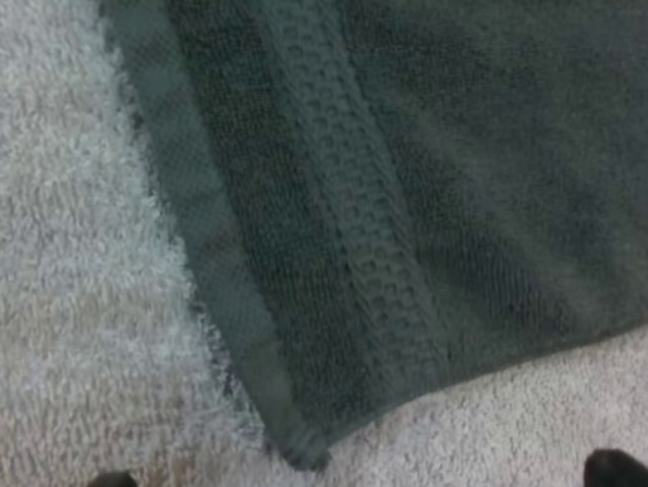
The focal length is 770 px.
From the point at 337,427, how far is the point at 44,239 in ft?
0.295

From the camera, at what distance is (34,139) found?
0.170 meters

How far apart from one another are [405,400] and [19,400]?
0.102 meters

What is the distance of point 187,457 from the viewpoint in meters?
0.186

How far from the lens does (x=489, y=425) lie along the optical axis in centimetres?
23.2

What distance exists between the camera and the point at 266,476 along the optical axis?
19.6 centimetres

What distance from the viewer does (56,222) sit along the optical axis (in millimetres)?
172

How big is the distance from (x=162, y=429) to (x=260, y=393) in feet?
0.085

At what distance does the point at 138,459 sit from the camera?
0.591 feet

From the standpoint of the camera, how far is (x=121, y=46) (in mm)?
180

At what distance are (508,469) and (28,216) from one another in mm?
158

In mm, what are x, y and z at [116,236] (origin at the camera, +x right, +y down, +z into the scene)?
(-48, -2, 179)

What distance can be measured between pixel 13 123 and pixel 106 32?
0.030m

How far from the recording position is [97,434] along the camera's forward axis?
175mm

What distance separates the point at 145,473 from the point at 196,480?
0.042ft

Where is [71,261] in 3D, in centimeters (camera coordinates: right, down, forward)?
(-5.7, 0.4, 17.4)

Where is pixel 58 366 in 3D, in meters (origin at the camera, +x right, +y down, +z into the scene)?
(-0.059, 0.027, 0.171)

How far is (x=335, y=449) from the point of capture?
8.15 inches
